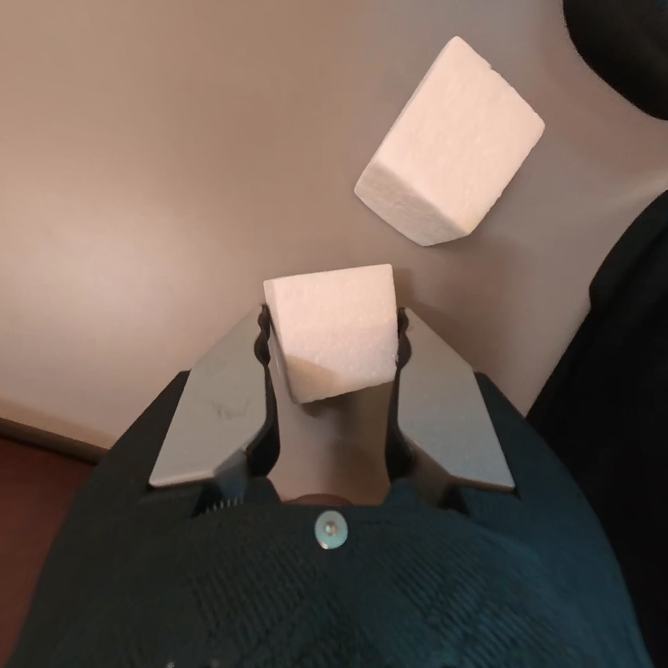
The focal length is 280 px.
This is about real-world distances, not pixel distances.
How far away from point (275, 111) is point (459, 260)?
124 millimetres

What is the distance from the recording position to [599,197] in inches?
6.58

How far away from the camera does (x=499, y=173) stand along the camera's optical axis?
0.11m

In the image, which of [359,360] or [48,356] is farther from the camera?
[48,356]

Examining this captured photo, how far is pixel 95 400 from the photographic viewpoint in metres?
0.15

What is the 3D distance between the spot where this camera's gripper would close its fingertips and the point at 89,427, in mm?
151

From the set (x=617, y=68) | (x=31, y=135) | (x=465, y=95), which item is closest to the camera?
(x=465, y=95)

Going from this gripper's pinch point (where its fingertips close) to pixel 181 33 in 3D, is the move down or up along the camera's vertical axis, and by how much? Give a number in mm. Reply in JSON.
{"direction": "up", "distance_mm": 119}

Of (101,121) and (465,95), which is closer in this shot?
(465,95)

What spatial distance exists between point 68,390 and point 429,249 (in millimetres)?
212

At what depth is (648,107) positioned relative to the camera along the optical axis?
0.514 feet

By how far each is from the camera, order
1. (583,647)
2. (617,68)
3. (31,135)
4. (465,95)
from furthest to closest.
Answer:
(617,68) → (31,135) → (465,95) → (583,647)

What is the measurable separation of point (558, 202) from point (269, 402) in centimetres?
19.8

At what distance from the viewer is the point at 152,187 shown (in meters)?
0.14

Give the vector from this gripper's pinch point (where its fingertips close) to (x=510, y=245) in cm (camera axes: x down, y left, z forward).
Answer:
(-3.7, -10.5, 1.4)

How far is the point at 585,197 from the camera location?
166 mm

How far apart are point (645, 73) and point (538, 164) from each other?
0.06 meters

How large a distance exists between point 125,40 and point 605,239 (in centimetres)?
27.4

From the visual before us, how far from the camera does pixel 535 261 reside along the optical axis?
17.0 cm

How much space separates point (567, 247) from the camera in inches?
6.73

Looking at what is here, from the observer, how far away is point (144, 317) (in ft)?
0.48

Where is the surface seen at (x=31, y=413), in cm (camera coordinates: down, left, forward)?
(4.2, 16.2, 15.0)

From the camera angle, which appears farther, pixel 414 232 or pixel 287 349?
pixel 414 232

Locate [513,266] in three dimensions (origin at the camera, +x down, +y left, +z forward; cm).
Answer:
(-4.1, -10.8, 16.9)

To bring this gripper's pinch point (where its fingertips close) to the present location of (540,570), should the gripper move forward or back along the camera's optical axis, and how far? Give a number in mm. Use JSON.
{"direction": "back", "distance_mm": 104}

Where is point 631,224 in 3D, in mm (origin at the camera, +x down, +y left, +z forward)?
(-68, -183, 173)

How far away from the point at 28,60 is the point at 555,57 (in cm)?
25.2
